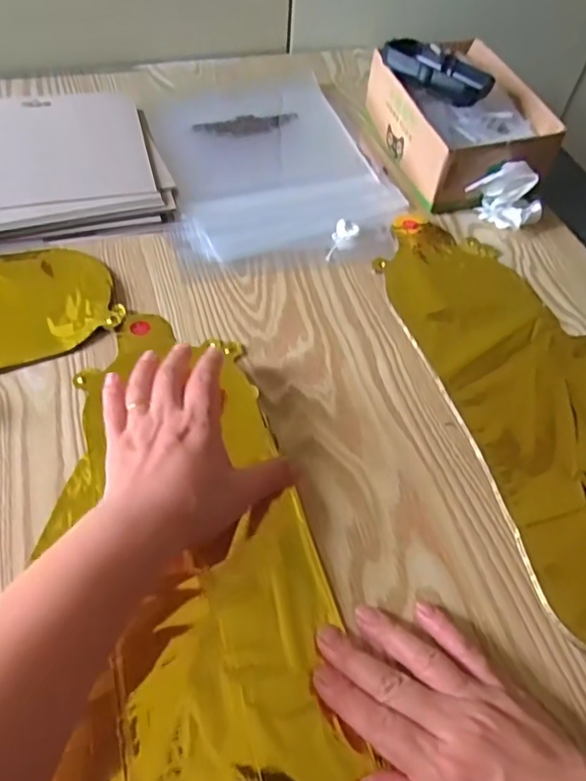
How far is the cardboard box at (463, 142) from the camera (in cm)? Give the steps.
Edges: (374, 125), (564, 125)
Actual size ~ 19.1 cm
Size in the image = 564 - 374 = 190 px
Focal length ~ 590 px
Depth = focal length * actual size / size in the image = 590 * 19.1 / 190 = 59.3 cm
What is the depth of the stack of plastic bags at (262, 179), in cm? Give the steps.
Edges: (178, 201), (408, 203)
Actual size ~ 23.6 cm
Size in the image = sqrt((408 - 178)**2 + (203 - 201)**2) = 230 px
Depth = focal length * actual size / size in the image = 590 * 23.6 / 230 = 60.5 cm
